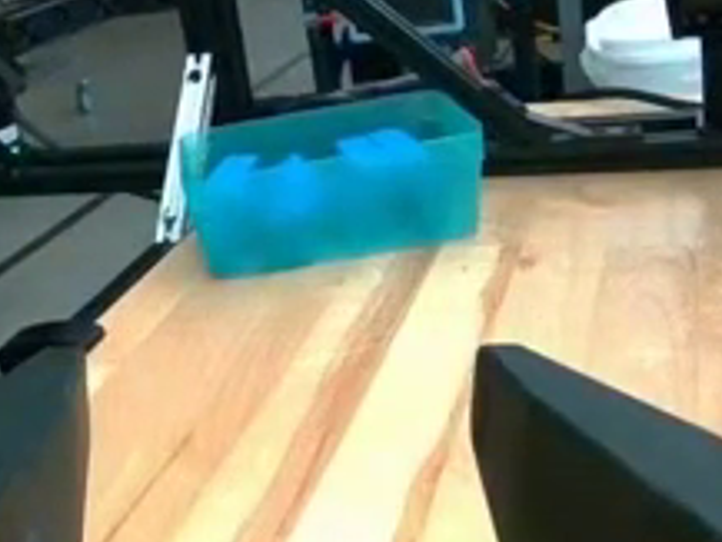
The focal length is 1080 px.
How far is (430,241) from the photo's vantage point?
675mm

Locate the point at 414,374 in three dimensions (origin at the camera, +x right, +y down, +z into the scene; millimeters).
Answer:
(22, 48, 520)

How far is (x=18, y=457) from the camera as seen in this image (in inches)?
3.00

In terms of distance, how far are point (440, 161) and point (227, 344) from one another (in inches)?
7.07

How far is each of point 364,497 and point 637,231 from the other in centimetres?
29.3

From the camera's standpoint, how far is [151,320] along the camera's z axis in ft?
2.01

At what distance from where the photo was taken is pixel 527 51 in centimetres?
298.9

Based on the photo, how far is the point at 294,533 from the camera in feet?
1.35

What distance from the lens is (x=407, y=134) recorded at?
0.74 metres

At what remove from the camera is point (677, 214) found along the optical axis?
26.48 inches

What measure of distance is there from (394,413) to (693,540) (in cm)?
41.7

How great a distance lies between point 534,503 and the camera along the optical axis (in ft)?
0.32

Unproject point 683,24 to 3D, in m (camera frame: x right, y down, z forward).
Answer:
(0.200, -0.157, 0.711)

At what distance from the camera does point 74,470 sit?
9.4 cm

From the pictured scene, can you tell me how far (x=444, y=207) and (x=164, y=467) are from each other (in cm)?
27.3

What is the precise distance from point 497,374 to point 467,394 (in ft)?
1.30

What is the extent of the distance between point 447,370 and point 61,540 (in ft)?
1.43

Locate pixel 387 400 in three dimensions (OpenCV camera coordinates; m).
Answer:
(0.009, 0.058, 0.499)
